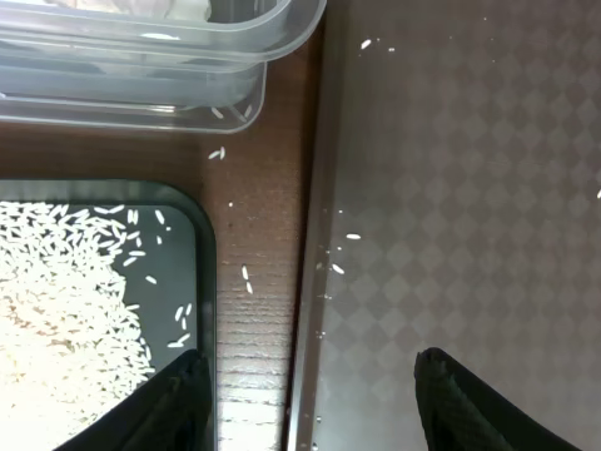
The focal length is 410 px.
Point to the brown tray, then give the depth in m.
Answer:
(507,188), 0.223 m

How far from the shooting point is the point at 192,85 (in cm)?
18.2

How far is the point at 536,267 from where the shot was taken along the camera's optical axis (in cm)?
22.8

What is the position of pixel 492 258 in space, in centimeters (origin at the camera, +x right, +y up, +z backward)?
(10.7, -1.8, -22.3)

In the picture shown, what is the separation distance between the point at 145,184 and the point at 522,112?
20.3 centimetres

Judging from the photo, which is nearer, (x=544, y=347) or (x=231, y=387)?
(x=231, y=387)

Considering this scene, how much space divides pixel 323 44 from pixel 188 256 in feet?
0.403

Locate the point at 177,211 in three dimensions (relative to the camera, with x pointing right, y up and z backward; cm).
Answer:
(-5.7, 0.7, -19.1)

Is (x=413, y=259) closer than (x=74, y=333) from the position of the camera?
No

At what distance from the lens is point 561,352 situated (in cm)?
23.4

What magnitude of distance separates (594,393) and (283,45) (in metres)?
0.273

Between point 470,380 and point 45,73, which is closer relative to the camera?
point 470,380

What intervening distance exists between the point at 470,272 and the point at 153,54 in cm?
18.9

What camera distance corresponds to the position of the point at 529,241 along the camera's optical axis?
226 millimetres

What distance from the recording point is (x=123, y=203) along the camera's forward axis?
187 mm

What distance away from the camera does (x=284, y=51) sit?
0.321 feet

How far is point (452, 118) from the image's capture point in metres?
0.215

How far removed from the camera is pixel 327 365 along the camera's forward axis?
20.8 cm
